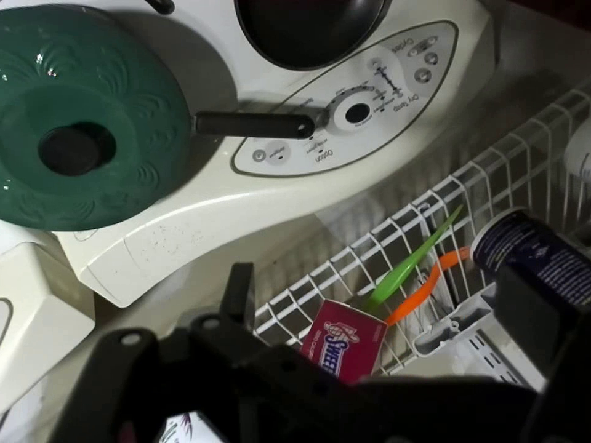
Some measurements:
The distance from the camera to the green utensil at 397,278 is 18 inches.
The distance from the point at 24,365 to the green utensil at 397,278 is 20 inches.
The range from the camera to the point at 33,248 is 24 inches.
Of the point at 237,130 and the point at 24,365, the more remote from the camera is the point at 24,365.
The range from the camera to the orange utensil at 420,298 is 20 inches.
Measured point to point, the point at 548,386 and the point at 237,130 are 18 inches apart.
